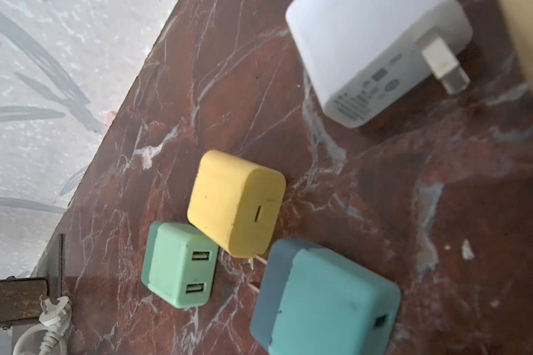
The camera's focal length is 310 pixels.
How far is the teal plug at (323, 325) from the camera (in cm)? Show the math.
True size ~ 4.9 cm
Opposite edges: (256, 303), (386, 347)
Apparent size = sqrt((386 - 256)**2 + (347 - 303)**2) = 137 px
Distance = focal length * true size / apparent size = 310 * 4.9 / 137 = 11.1 cm
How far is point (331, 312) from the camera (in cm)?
10.4
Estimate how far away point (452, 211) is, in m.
0.105
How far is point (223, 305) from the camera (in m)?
0.184
